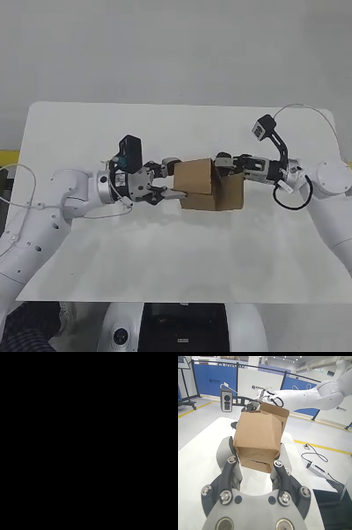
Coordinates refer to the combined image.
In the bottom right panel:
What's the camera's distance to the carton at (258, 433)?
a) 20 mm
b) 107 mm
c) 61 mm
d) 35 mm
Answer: b) 107 mm
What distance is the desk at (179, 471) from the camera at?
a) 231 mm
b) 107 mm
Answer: a) 231 mm
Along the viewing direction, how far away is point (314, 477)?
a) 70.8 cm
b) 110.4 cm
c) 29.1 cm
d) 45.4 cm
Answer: a) 70.8 cm
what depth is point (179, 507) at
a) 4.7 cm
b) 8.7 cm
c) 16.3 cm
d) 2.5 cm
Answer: c) 16.3 cm
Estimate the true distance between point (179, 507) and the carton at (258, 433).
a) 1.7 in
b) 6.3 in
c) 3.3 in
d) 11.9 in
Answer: d) 11.9 in
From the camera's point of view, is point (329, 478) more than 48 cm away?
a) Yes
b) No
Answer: a) Yes
